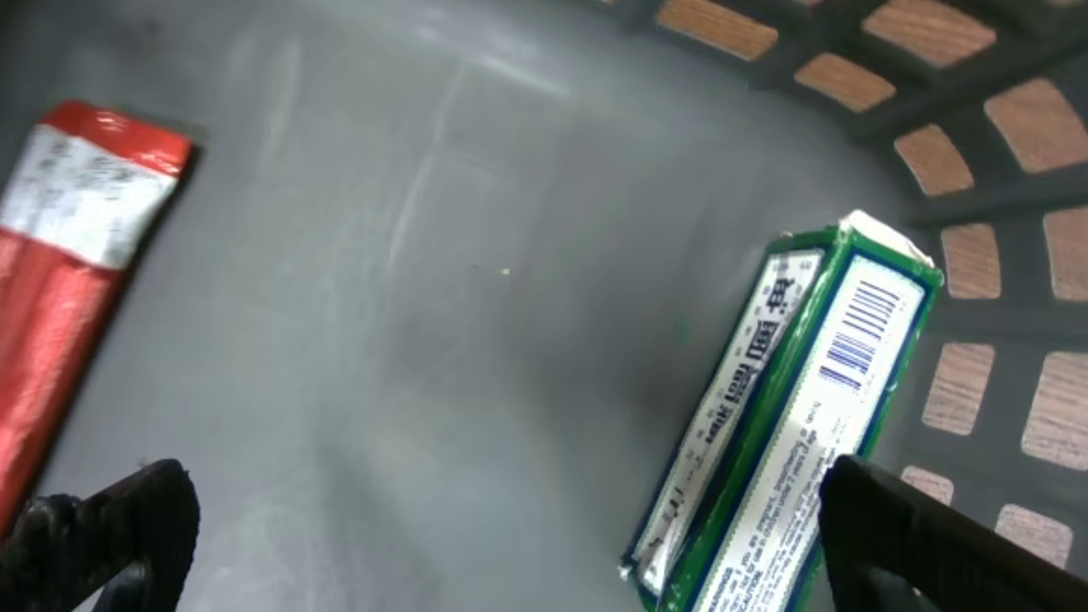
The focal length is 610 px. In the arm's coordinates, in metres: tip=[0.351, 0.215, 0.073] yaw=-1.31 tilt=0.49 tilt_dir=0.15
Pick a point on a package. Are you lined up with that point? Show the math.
Package: pixel (88, 191)
Going straight down, the gripper lands at: (493, 420)
Error right in the image ≈ -0.094 m
Error up in the image ≈ 0.053 m
Image right, in the arm's axes = (cos(yaw), sin(yaw)) = (cos(-1.31), sin(-1.31)) = (0.258, -0.966)
Image up, in the arm's axes = (-sin(yaw), cos(yaw)) = (0.966, 0.258)
Move = error right × image right + error up × image up = -0.094 × (0.258, -0.966) + 0.053 × (0.966, 0.258) = (0.027, 0.104) m
Target = tip + move = (0.351, 0.215) + (0.027, 0.104) = (0.378, 0.319) m
Distance to move = √(0.027² + 0.104²) = 0.107 m
Lined up (within 0.02 m)? 0.107 ≥ 0.02, so no
